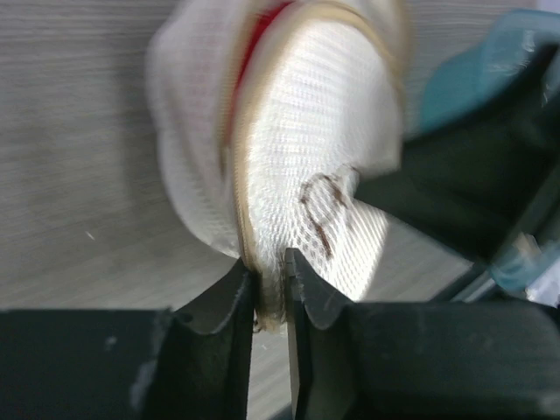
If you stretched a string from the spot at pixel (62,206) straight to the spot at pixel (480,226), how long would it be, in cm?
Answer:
They're about 21.1 cm apart.
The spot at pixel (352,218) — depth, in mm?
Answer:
The depth is 177 mm.
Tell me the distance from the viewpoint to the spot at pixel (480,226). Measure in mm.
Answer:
Close to 170 mm.
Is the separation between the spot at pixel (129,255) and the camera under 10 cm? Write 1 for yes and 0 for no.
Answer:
0
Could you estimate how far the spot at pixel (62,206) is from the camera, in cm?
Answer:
I'd estimate 17.3 cm.
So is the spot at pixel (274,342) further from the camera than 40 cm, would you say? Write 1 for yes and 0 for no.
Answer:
0
